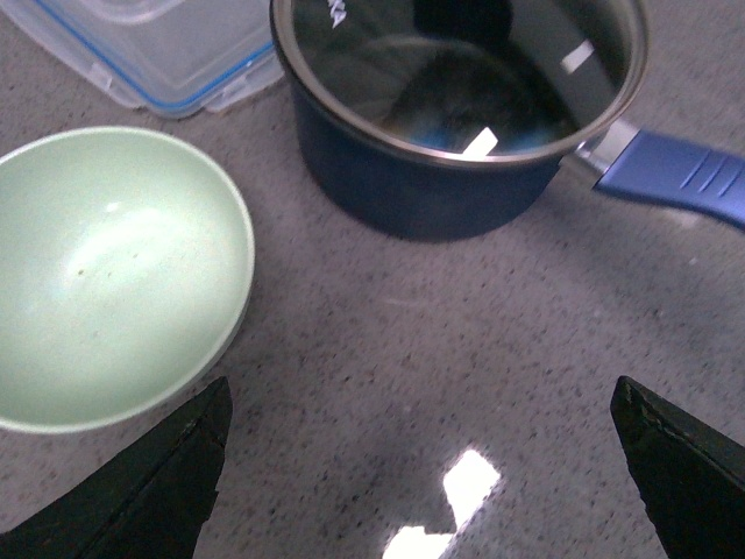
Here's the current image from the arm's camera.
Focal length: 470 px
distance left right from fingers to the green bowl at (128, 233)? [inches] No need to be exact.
5 inches to the left.
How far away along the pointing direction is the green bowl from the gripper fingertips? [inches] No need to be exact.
6 inches.
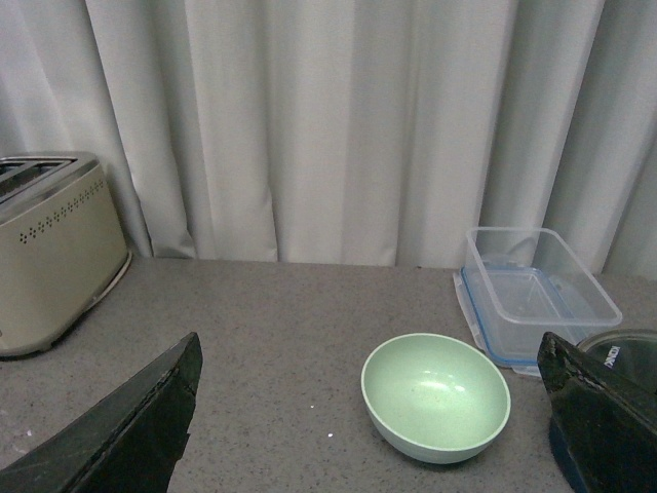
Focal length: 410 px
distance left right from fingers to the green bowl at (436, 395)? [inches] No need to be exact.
4 inches to the right.
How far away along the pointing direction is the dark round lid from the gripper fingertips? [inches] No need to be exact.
8 inches.
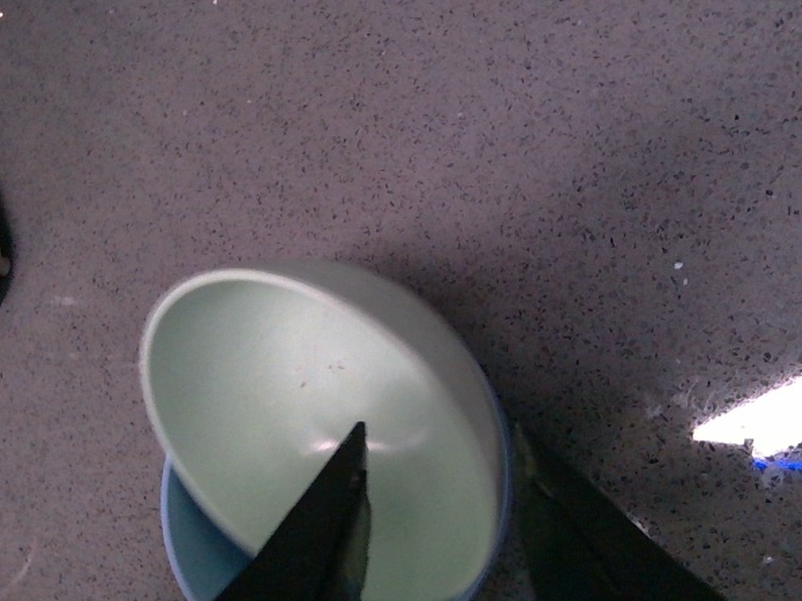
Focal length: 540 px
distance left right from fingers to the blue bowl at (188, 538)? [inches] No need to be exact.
3 inches to the left.
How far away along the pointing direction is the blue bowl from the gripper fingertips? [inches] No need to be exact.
2 inches.
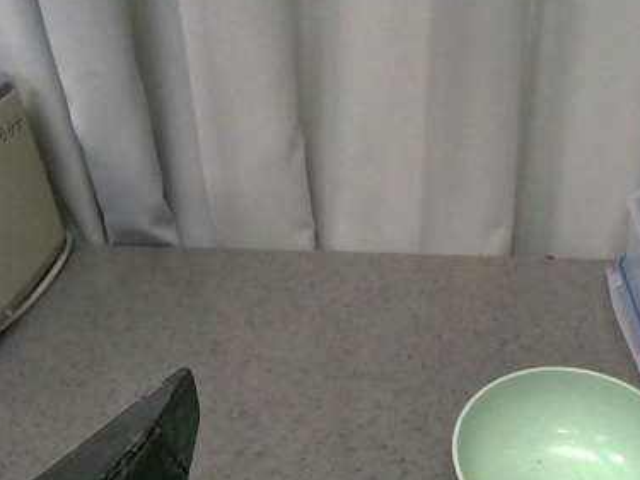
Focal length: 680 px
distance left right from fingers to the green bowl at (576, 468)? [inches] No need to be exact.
4 inches to the right.
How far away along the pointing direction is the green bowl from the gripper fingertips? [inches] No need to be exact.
9 inches.
